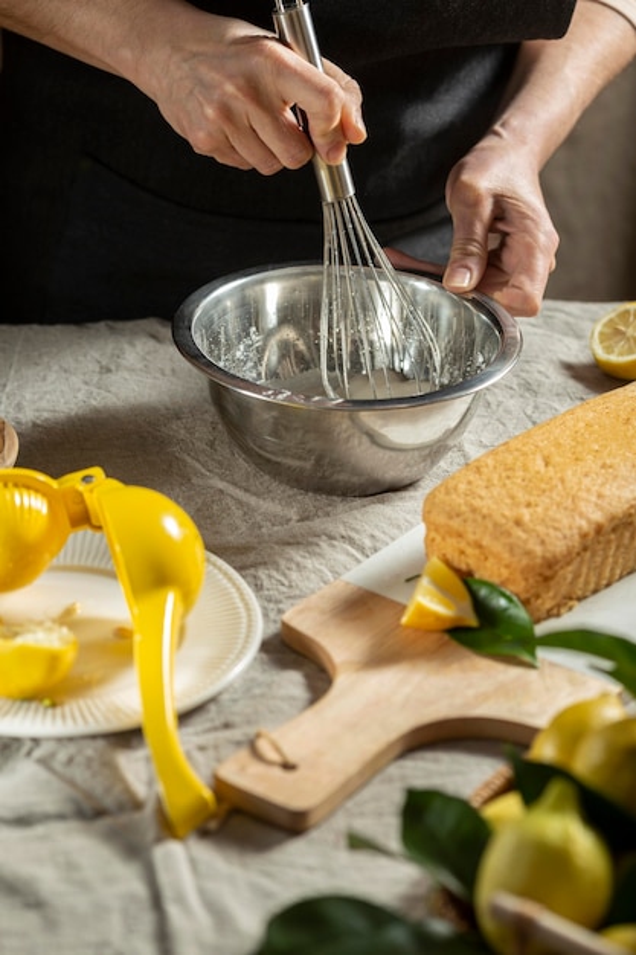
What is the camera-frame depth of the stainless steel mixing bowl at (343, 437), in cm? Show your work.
Opposite edges: (171, 325), (521, 351)
Physical size across the view: about 30.6 cm
Apparent size = sqrt((521 - 171)^2 + (351 - 325)^2) = 351 px
Focal length: about 1220 px
Distance = focal length * physical size / apparent size = 1220 * 30.6 / 351 = 106.4 cm
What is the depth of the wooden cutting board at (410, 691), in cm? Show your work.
Opposite edges: (215, 789), (606, 686)
Physical size across the view: about 26.3 cm
Apparent size = sqrt((606 - 215)^2 + (789 - 686)^2) = 404 px
Distance = focal length * physical size / apparent size = 1220 * 26.3 / 404 = 79.4 cm
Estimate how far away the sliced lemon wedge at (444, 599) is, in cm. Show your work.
Opposite edges: (400, 620), (478, 620)
Physical size across the view: about 5.5 cm
Apparent size = 478 - 400 = 78 px
Distance = focal length * physical size / apparent size = 1220 * 5.5 / 78 = 86.0 cm
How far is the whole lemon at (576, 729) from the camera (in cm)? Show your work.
Opposite edges: (541, 761), (616, 693)
Physical size across the view: about 5.3 cm
Apparent size = sqrt((616 - 541)^2 + (761 - 693)^2) = 101 px
Distance = focal length * physical size / apparent size = 1220 * 5.3 / 101 = 64.0 cm
